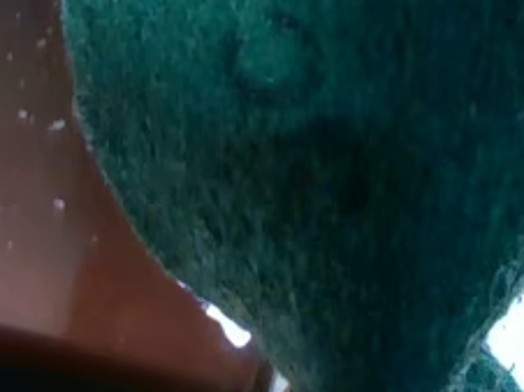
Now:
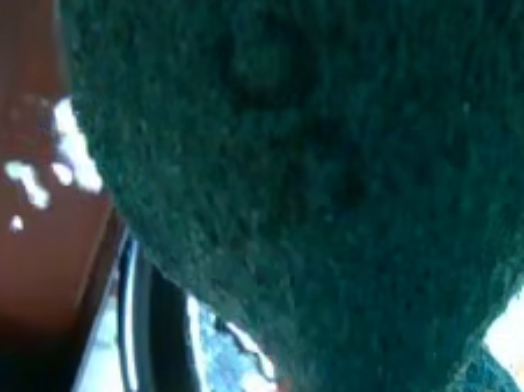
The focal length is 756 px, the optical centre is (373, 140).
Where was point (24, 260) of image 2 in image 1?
[211, 335]
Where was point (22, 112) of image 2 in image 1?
hidden
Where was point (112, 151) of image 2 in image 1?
on the gripper
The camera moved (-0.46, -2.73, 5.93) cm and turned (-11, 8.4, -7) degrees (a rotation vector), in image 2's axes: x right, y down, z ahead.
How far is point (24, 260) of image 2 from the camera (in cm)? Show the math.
Match in image 1: (211, 335)
Lens distortion: small
Corrected for the turn = (211, 335) rotated by (11, -8.4, 7) degrees = (82, 163)
Shift in y = 163 - 260 = -97 px
Pixels from centre = 163 - 140 = 23 px
Depth = (focal length × move down - pixels from centre × move ahead) / shift = (756 × (-2.73) - 23 × 5.93) / (-97) = (-2063.88 - 136.39) / (-97) = -2200.27 / (-97) = 22.7 cm
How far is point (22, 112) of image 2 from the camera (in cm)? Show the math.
Match in image 1: hidden, so can't triangulate
Depth ≈ 21.0 cm
